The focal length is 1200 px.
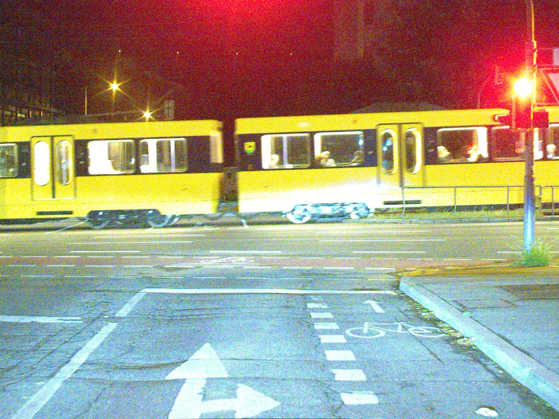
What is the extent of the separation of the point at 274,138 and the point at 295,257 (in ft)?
50.8

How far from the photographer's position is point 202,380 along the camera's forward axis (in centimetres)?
897

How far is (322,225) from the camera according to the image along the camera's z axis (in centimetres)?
3488

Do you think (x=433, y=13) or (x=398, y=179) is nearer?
(x=398, y=179)

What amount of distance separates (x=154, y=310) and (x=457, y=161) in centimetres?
2505

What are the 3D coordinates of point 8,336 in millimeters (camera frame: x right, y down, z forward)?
(-2554, 1185, 11263)

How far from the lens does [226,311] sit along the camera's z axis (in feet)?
44.7

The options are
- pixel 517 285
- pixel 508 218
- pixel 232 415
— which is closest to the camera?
pixel 232 415

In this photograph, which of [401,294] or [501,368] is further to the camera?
[401,294]

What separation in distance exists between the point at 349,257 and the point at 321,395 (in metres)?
15.0

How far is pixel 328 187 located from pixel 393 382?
95.3 ft

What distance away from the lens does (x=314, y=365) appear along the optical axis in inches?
381

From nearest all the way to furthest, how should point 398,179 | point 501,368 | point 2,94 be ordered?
point 501,368 → point 398,179 → point 2,94

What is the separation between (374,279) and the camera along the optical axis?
1835cm

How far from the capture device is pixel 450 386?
8.83 metres

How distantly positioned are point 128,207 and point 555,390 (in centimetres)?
3117

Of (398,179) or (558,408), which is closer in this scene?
(558,408)

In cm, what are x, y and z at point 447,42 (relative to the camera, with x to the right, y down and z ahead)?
(943, -928, 6716)

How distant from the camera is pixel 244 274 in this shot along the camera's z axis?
18748mm

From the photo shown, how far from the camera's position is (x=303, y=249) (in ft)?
84.3

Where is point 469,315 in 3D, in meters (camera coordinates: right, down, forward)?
(1.91, 1.06, 12.08)

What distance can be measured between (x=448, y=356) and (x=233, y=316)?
10.9ft

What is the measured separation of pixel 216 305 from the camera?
1423 cm
